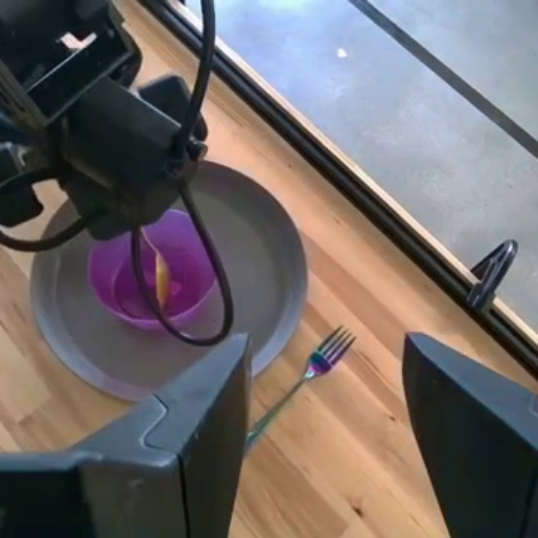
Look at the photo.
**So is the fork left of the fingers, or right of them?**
right

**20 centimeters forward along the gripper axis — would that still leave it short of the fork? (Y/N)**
Y

